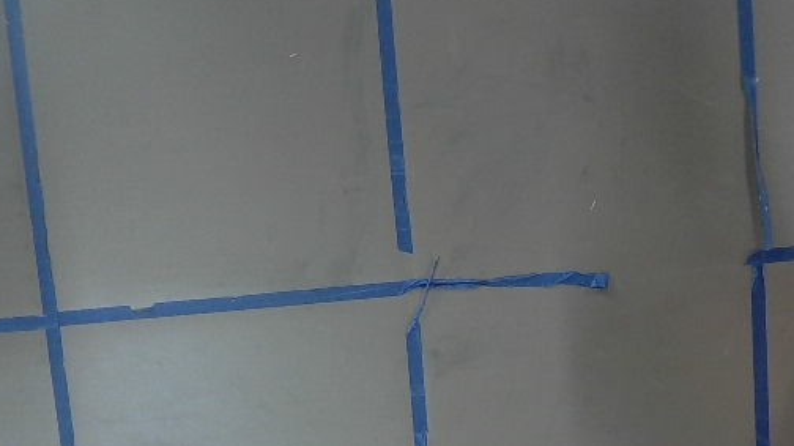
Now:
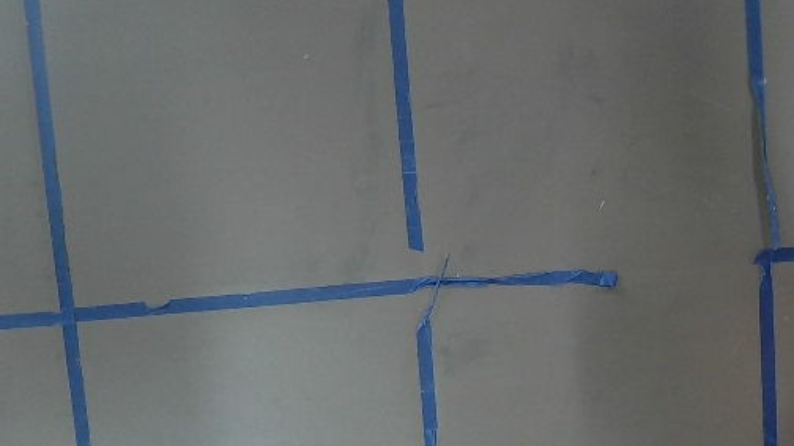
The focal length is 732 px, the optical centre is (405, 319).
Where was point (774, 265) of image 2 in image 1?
[766, 266]
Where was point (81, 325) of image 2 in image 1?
[64, 329]
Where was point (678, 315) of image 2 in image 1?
[670, 317]
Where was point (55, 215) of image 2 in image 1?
[38, 217]
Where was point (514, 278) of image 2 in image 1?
[504, 279]
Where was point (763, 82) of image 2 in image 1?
[755, 81]
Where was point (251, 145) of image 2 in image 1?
[237, 146]
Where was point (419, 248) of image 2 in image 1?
[408, 250]
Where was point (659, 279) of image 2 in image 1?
[650, 280]
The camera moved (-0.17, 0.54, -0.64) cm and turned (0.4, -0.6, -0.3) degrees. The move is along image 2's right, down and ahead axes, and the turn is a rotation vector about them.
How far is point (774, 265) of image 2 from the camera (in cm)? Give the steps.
In image 1: (766, 266)
Lens distortion: small
Corrected for the turn = (766, 266) rotated by (-0.4, 0.6, 0.3) degrees = (776, 273)
Disparity in y = 273 - 265 = 8 px, too small to triangulate
Estimated depth ≈ 50.0 cm
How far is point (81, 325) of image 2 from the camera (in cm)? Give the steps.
In image 1: (64, 329)
Lens distortion: small
Corrected for the turn = (64, 329) rotated by (-0.4, 0.6, 0.3) degrees = (73, 332)
Disparity in x = 73 - 81 = -8 px, too small to triangulate
Estimated depth ≈ 50.3 cm
